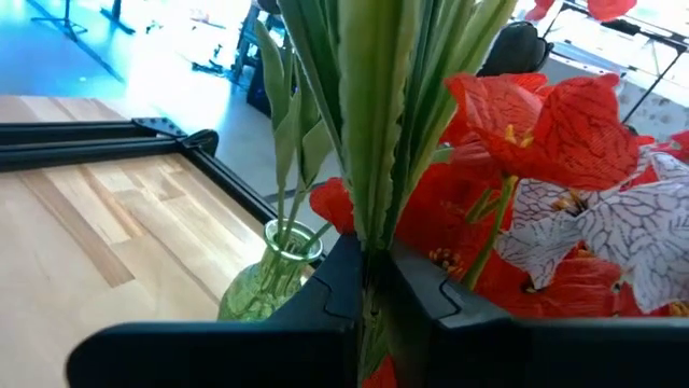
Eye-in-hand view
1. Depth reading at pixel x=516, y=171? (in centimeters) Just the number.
10.0
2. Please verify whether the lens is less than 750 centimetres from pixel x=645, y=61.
Yes
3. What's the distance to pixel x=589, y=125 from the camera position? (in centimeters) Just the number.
9.5
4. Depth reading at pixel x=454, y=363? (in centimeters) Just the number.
5.3
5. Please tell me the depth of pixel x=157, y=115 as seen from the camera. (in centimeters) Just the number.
60.2
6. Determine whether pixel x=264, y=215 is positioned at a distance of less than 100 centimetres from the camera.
Yes
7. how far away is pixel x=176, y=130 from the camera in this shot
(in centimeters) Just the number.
56.9
